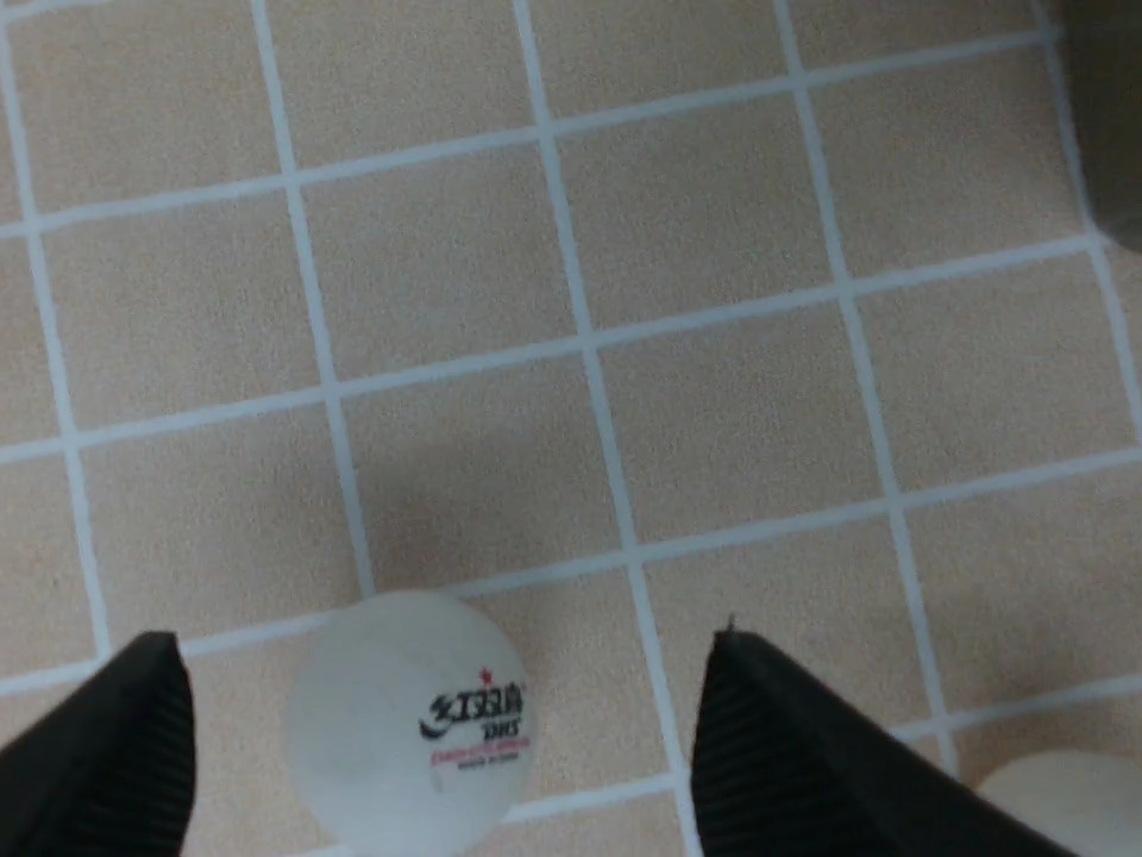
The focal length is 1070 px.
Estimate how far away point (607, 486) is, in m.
0.19
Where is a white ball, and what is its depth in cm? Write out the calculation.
Location: (411, 712)
Opposite edges: (287, 724), (534, 724)
Size in the image = 534 - 287 = 247 px
Physical size ~ 3.8 cm
Depth = focal length * physical size / size in the image = 1070 * 3.8 / 247 = 16.5 cm
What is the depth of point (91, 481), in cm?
19.1
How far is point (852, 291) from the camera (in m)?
0.20
